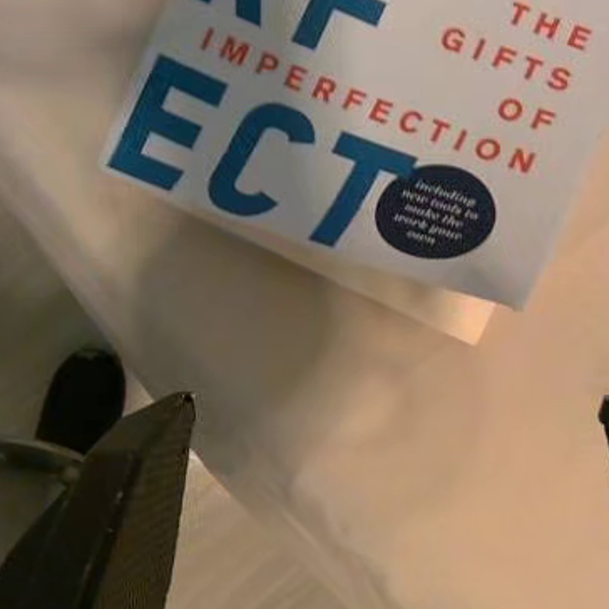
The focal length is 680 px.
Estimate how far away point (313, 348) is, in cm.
20.3
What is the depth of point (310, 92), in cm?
18.3
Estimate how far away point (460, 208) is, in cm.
18.3
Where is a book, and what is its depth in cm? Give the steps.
Position in the image: (390, 106)
Endpoints: (164, 8), (605, 125)
Span in pixels = √((605 − 164)² + (125 − 8)²) = 456 px
Physical span ≈ 12.6 cm
Distance = focal length × physical span / span in pixels = 680 × 12.6 / 456 = 18.8 cm
